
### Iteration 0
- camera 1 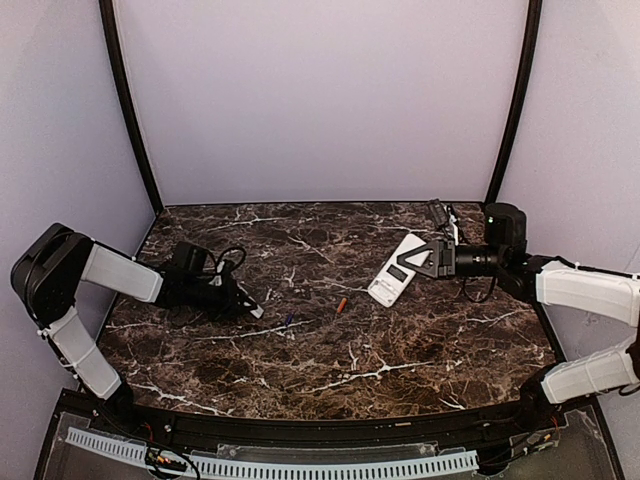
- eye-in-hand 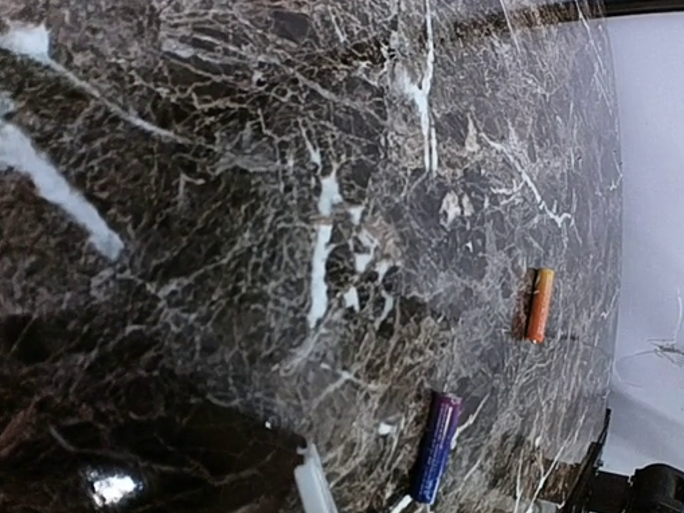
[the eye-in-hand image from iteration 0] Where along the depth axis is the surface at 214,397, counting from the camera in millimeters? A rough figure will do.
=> 93 mm

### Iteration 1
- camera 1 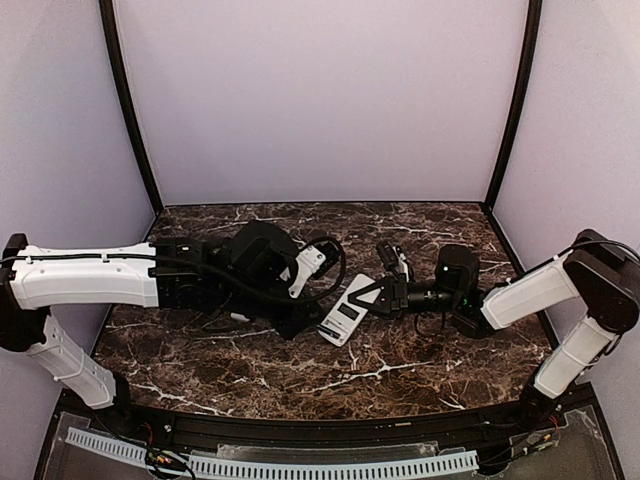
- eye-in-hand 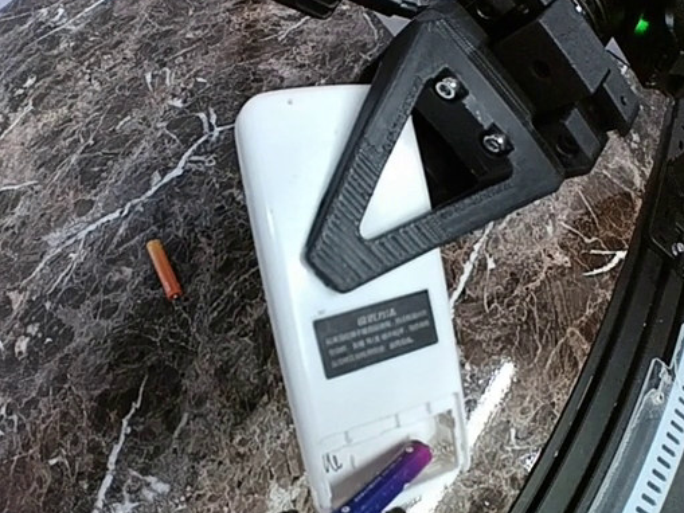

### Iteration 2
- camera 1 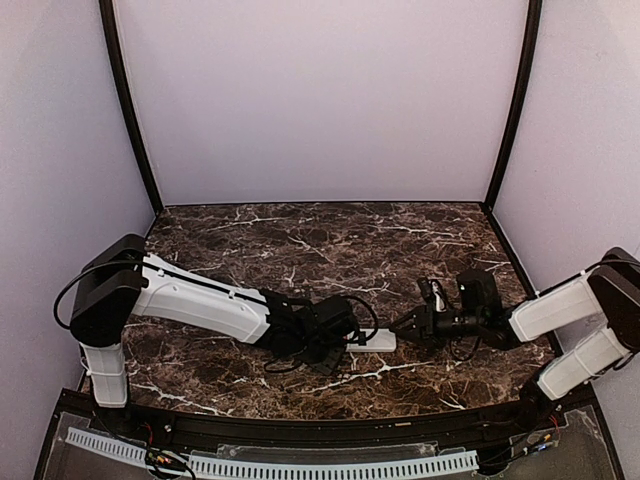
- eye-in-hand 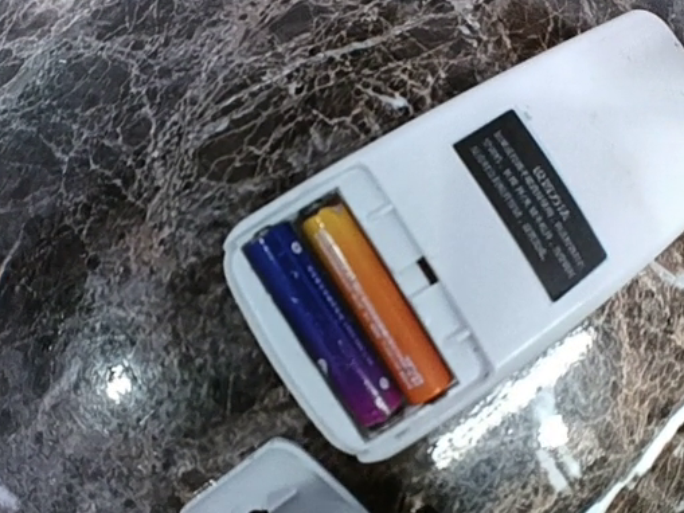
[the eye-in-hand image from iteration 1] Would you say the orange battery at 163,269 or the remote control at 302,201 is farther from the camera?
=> the orange battery
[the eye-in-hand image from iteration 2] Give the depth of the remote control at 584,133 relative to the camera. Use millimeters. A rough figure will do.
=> 88 mm
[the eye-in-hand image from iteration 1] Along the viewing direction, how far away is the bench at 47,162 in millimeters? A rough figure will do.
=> 317 mm
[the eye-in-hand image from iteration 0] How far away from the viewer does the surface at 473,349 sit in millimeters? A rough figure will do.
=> 192 mm
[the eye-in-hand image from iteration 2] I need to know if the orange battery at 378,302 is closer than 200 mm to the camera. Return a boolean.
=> true
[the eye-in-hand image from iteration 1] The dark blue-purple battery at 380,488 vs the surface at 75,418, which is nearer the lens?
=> the dark blue-purple battery at 380,488
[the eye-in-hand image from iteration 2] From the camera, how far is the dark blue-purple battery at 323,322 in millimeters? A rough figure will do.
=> 86 mm
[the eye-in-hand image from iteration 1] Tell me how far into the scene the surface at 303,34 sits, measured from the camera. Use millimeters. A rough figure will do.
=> 395 mm
